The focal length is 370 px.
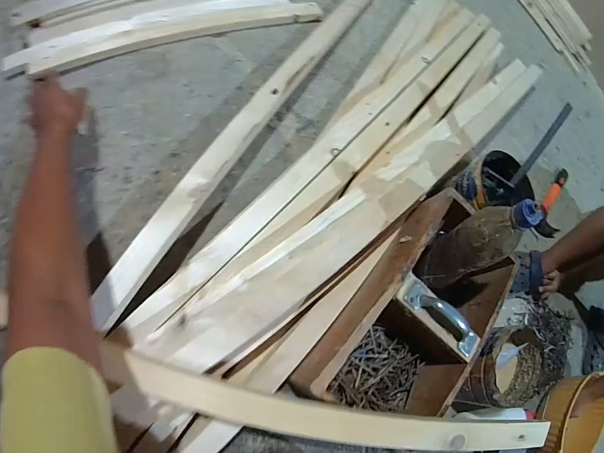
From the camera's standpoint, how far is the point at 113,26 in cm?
50.8

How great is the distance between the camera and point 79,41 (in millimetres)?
486

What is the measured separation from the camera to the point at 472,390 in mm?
463

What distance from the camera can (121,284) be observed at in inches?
15.08

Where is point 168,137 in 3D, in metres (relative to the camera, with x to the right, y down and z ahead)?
(-0.200, -0.134, 0.519)

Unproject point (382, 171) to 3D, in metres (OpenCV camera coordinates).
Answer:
(0.120, -0.080, 0.534)

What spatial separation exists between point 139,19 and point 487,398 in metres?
0.819

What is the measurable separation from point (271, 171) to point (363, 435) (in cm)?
38.3

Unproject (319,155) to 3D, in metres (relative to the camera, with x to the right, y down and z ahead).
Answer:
(0.026, -0.104, 0.535)

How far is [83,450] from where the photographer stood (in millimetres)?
160

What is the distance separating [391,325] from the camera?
515 millimetres

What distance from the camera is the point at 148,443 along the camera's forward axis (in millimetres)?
384

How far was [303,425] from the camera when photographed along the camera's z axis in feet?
1.191

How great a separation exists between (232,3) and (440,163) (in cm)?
47.1

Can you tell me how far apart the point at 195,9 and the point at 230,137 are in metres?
0.299

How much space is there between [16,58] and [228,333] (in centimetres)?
58.8

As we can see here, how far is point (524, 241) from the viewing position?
0.664m

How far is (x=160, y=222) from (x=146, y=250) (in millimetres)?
39
